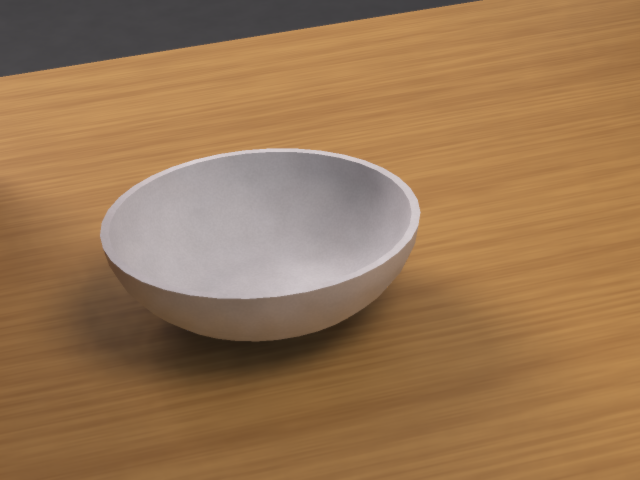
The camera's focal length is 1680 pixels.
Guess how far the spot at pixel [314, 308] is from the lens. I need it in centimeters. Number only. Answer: 54.2
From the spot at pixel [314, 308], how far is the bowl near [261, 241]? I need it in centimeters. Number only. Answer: 8.9
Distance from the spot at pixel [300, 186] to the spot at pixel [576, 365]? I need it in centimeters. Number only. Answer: 13.5
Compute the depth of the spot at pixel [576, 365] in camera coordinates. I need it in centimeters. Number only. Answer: 55.1
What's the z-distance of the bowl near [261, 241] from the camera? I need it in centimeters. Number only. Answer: 62.5
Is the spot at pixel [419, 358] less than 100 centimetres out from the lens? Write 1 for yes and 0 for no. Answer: 1
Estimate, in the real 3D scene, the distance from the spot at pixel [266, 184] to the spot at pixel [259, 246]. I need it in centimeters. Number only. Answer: 2.4
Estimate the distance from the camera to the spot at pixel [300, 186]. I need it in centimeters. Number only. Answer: 62.9
